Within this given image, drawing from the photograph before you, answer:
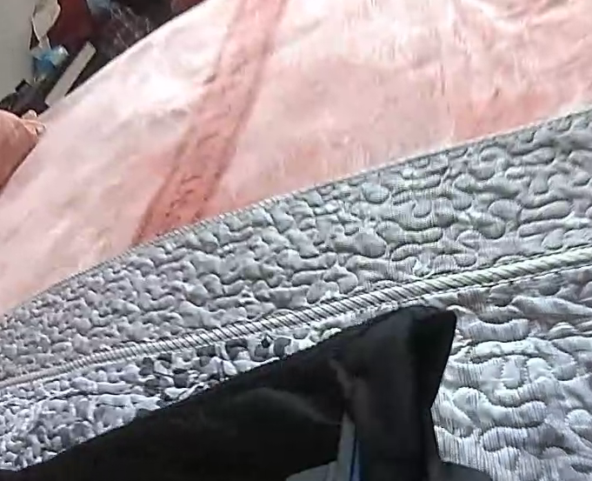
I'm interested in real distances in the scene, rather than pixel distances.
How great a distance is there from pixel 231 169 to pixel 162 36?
2.709 feet

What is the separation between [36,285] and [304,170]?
551mm

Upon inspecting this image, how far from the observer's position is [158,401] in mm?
496

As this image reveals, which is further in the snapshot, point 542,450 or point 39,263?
point 39,263

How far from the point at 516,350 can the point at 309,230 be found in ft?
0.806

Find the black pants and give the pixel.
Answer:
(176, 450)

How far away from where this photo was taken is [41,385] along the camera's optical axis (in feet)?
2.118

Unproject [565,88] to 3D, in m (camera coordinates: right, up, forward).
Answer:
(0.252, 0.154, 0.450)

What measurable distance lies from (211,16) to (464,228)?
0.993 metres

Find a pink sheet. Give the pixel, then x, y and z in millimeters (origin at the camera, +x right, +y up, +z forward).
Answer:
(385, 58), at (107, 235, 647)

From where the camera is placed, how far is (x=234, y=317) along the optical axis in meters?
0.507

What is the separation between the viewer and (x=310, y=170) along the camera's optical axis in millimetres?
579

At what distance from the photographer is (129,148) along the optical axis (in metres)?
0.944

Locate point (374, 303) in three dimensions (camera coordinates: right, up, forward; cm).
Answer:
(6.2, -5.0, 41.7)

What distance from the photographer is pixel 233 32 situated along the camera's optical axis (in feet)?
3.348

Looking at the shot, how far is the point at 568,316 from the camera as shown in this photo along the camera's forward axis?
324mm

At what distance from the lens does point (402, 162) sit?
0.506 meters

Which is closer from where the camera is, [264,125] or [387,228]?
[387,228]
